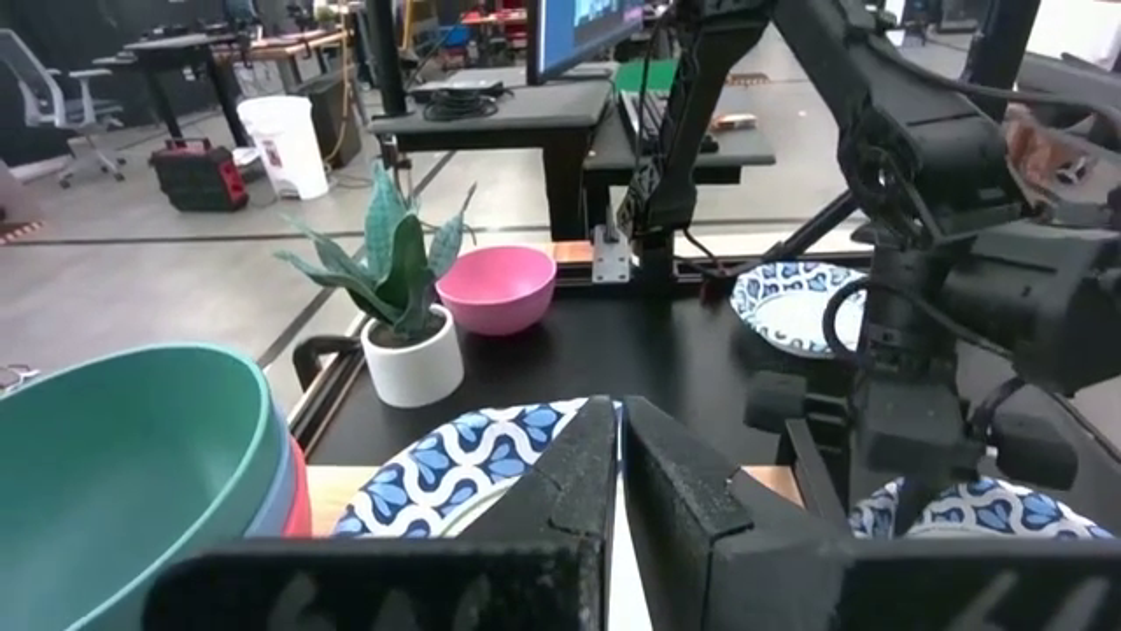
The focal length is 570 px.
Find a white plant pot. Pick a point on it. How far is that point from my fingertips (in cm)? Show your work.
Where the fingertips would meet: pixel (618, 420), depth ≈ 11.0 cm
White plant pot: pixel (417, 370), depth ≈ 58.2 cm
Ahead = object depth − fingertip depth = 58.2 − 11.0 = 47.2 cm
Right of the fingertips ≈ -16.2 cm
Down from the fingertips ≈ 3.2 cm
Distance = √(ahead² + right² + down²) = √(47.2² + (-16.2)² + 3.2²) = 50.0 cm
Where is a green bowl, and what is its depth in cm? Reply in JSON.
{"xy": [142, 444], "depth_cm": 25.7}
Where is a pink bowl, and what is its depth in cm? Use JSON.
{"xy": [484, 277], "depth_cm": 74.1}
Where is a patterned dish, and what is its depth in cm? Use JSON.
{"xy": [783, 291], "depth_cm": 70.5}
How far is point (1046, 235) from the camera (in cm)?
27.1
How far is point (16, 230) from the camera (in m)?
3.592
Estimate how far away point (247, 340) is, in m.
2.375
